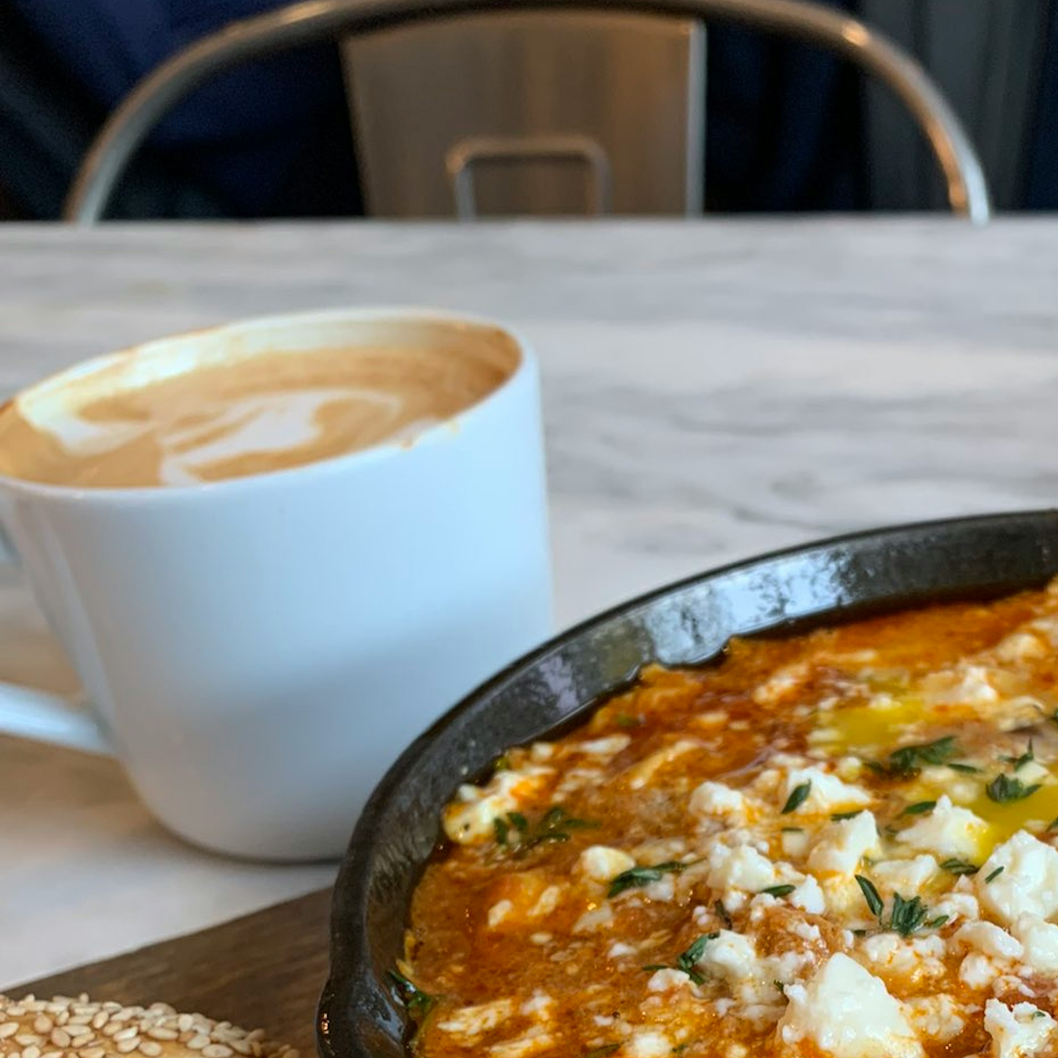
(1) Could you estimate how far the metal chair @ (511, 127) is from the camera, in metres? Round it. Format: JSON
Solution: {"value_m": 1.21}
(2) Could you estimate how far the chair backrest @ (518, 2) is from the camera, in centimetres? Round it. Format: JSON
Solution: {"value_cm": 116}
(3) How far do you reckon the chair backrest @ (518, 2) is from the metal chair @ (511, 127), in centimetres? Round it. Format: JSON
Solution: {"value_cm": 6}
